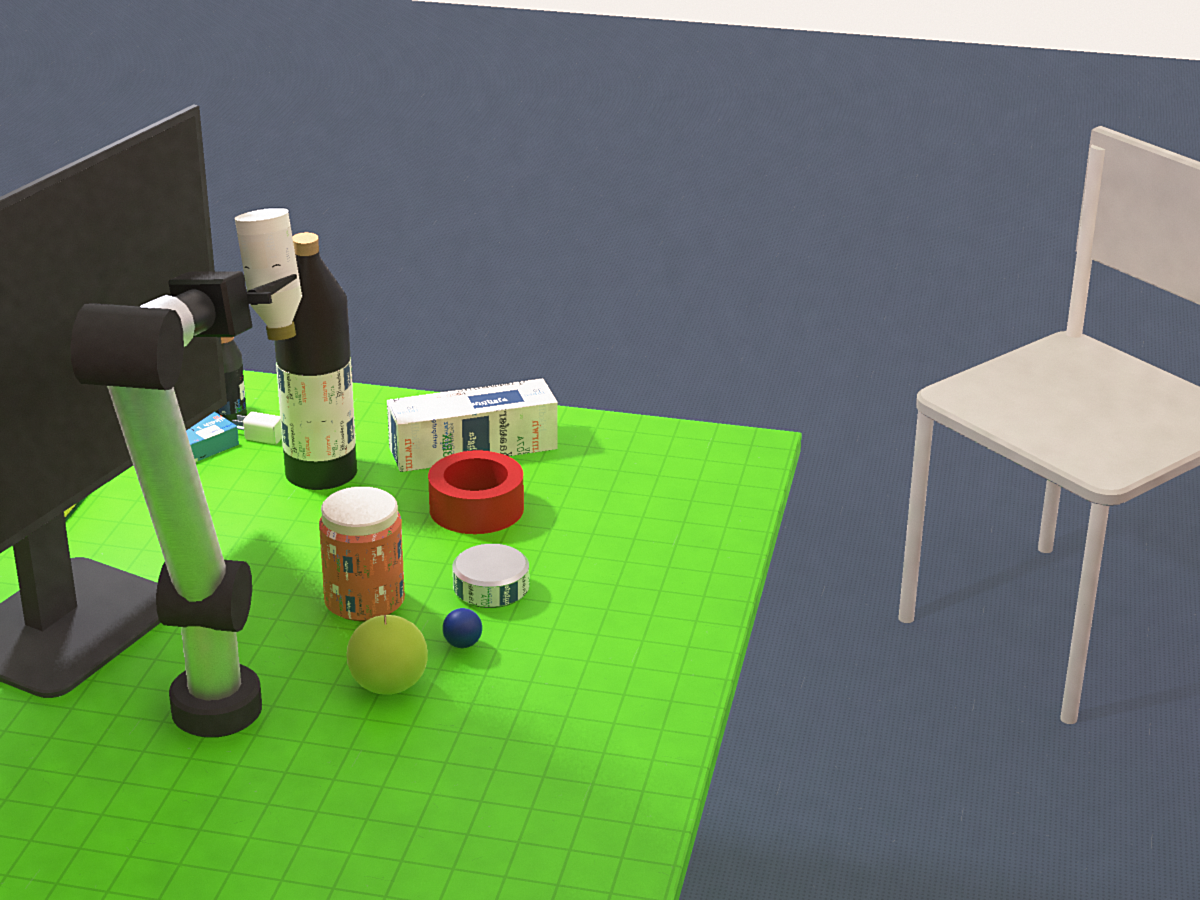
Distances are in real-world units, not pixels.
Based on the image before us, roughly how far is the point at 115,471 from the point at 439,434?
0.435 m

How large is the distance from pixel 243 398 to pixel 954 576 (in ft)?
5.613

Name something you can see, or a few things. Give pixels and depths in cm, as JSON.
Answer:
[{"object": "can", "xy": [491, 575], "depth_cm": 228.6}, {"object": "plug", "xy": [260, 427], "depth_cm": 259.3}]

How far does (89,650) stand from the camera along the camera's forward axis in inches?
86.68

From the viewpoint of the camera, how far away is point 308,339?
2.409 m

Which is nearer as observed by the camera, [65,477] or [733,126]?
[65,477]

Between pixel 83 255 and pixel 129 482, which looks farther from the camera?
pixel 129 482

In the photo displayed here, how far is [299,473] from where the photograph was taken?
2.504 m

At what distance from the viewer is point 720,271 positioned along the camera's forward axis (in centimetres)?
507.1

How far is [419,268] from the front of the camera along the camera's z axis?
5073mm

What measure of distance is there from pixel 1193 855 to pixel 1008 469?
118.4 cm

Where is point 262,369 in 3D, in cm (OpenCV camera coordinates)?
(-74.7, -17.8, 461.0)

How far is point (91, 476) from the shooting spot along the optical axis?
2222 millimetres

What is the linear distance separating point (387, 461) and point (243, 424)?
191 millimetres

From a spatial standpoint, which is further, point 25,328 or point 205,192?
point 205,192

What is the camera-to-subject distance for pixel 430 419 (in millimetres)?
2524

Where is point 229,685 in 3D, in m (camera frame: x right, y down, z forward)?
(-0.371, 0.236, 2.086)

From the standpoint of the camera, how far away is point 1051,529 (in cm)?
395.3
